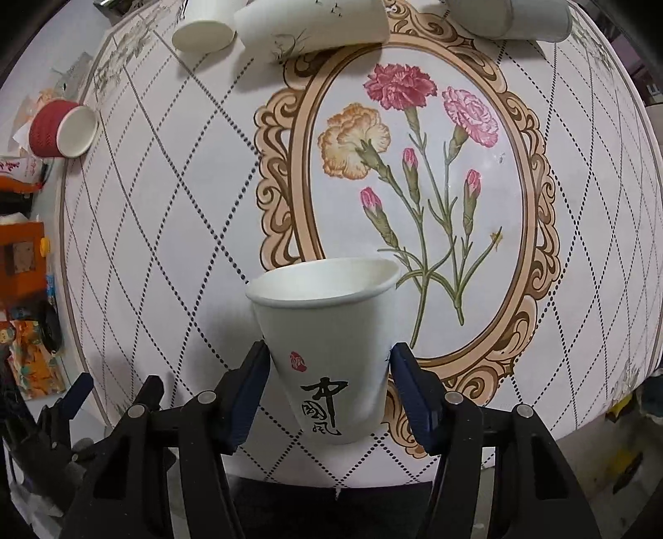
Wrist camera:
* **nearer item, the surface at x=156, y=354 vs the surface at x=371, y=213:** The surface at x=371, y=213
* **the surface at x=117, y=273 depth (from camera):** 7 inches
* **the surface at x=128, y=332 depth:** 7 inches
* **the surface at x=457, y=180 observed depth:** 5 inches
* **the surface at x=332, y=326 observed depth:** 3 inches
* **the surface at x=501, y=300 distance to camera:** 6 inches
